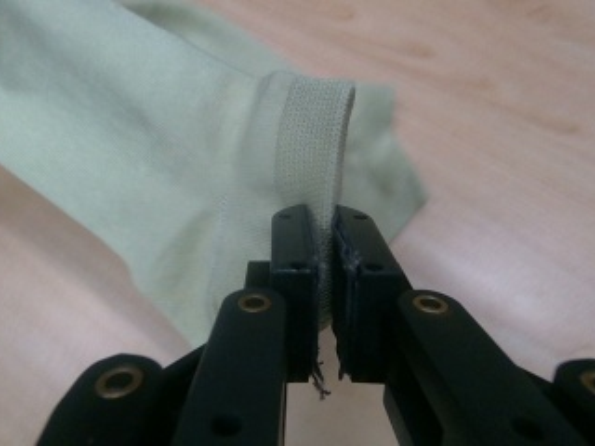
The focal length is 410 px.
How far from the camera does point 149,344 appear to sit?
0.18 meters

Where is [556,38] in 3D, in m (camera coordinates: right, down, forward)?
(0.146, -0.105, 0.234)

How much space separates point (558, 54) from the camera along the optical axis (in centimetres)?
23.0

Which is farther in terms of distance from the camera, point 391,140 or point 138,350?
point 391,140

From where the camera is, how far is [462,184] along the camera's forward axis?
0.21 meters

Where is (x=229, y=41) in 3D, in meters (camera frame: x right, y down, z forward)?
(-0.039, -0.103, 0.228)

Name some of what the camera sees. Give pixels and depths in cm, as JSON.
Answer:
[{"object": "cuff", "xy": [395, 177], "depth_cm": 20.4}]

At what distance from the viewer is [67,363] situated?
0.17 metres

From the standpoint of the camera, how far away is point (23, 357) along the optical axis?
0.17 metres

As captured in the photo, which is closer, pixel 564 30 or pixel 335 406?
pixel 335 406

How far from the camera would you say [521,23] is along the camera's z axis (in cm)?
23.6

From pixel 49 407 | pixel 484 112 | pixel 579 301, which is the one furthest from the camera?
pixel 484 112

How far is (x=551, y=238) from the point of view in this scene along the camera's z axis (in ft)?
0.65

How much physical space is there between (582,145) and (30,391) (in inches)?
11.47

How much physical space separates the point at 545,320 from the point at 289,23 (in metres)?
0.20

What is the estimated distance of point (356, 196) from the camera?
0.20 m

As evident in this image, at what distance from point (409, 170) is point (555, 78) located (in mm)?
100
